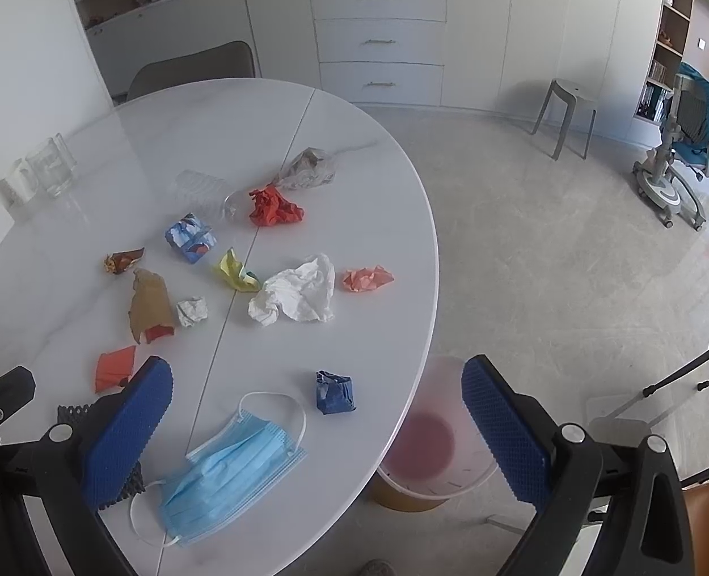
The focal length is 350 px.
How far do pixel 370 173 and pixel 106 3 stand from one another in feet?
9.104

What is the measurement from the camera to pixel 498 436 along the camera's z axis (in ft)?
0.307

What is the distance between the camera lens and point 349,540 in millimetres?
816

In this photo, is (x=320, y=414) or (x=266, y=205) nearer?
(x=320, y=414)

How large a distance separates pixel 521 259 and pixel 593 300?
380 millimetres

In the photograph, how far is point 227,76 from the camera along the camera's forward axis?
32.60 inches

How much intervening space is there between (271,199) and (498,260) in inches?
46.05

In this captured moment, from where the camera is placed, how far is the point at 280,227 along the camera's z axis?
0.473 metres

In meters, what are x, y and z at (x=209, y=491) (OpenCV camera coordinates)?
(-0.122, 0.184, 0.253)

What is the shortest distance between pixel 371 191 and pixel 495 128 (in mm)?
1905

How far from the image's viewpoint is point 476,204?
1554 mm

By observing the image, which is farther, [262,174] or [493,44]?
[493,44]

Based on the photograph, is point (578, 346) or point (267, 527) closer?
point (267, 527)

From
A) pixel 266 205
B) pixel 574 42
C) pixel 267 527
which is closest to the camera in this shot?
pixel 267 527

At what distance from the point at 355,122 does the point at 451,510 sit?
1048mm

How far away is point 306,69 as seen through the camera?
6.212 feet

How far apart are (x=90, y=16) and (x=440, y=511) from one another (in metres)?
3.604

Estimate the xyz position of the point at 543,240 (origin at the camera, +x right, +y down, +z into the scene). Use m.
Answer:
(0.872, -0.199, 1.432)

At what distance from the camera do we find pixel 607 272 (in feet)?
4.335

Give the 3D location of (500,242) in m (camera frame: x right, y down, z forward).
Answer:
(0.640, -0.185, 1.425)

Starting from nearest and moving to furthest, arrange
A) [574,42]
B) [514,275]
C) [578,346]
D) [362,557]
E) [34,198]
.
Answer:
[34,198], [362,557], [578,346], [514,275], [574,42]

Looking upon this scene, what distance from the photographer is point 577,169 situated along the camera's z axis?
1742 mm

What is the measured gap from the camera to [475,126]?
1.967 meters
